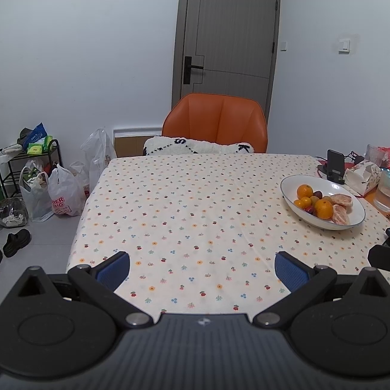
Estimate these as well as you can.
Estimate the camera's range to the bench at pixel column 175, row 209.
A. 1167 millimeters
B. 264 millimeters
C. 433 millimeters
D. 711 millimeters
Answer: C
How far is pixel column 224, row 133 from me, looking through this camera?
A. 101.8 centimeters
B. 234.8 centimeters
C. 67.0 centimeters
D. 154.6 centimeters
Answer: A
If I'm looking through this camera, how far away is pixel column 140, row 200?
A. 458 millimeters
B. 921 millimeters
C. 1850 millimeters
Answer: A
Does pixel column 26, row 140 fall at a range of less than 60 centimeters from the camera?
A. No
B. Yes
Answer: A
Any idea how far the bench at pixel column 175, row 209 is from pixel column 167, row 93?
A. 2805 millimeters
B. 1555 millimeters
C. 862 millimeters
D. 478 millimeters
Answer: B
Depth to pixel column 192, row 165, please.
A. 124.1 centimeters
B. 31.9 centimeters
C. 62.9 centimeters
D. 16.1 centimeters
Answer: C
